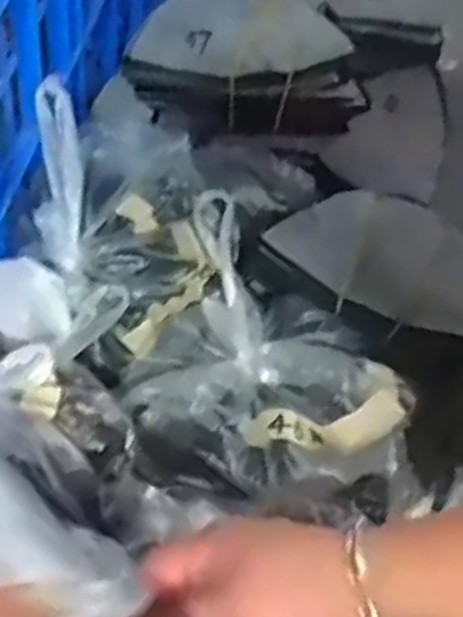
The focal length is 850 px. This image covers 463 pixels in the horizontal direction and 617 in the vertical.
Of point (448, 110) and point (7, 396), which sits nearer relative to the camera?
point (7, 396)

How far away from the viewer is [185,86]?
64.0cm

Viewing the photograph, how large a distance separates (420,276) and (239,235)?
126 millimetres

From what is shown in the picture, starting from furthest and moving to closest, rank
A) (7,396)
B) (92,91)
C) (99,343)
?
(92,91)
(99,343)
(7,396)

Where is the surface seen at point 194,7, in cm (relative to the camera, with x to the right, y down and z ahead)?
(-2.8, -22.8, 64.0)

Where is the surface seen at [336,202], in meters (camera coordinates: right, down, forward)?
(0.075, -0.077, 0.618)

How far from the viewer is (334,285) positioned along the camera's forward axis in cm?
58.0

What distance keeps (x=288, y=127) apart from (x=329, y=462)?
1.004ft

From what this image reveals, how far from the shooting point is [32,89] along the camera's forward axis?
520 mm

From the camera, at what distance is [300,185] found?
2.271 feet

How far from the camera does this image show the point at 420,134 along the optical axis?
0.739m

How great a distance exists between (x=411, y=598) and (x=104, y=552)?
0.169 metres

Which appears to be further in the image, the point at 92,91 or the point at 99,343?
the point at 92,91

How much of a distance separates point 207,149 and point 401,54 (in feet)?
0.632

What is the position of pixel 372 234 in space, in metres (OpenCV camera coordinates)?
(0.098, -0.052, 0.603)

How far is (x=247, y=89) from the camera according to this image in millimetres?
640

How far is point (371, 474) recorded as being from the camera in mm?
493

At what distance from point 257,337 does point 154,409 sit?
86 mm

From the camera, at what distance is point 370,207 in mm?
614

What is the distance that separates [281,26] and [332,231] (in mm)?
166

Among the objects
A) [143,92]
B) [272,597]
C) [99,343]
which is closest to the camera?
[272,597]

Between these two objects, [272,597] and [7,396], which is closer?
[272,597]

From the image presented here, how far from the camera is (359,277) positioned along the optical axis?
583mm
